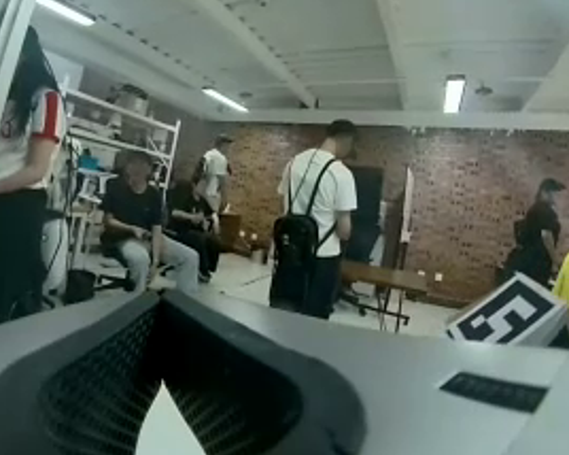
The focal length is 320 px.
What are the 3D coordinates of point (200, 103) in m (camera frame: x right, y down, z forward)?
(-1.364, -2.101, 5.099)

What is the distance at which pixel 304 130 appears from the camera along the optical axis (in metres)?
5.524

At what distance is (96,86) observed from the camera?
3657 mm

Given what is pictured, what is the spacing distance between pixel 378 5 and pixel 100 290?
3.336m

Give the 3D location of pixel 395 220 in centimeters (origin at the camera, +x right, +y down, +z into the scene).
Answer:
(160.7, -6.8, 493.4)

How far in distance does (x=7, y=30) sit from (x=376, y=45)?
147.79 inches

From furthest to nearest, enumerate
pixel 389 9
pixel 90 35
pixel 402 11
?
1. pixel 90 35
2. pixel 402 11
3. pixel 389 9

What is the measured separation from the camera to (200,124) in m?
5.492

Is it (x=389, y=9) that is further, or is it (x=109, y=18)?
(x=109, y=18)

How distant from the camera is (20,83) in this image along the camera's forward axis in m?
0.844

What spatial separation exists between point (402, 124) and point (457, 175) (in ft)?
3.596

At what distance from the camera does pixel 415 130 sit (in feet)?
16.243

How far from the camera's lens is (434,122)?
189.09 inches

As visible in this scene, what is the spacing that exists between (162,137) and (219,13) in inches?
95.68

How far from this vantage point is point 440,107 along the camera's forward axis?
188.22 inches

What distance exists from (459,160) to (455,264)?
144.4 centimetres

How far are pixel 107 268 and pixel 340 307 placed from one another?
2669 millimetres

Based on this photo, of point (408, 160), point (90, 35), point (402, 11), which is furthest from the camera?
point (408, 160)

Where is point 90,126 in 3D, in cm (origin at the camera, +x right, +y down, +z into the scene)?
(-236.6, -117.3, 333.1)

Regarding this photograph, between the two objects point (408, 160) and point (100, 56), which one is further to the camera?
point (408, 160)

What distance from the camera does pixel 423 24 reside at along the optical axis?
9.168ft

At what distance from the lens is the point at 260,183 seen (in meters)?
5.798

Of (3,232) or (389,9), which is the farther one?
(389,9)
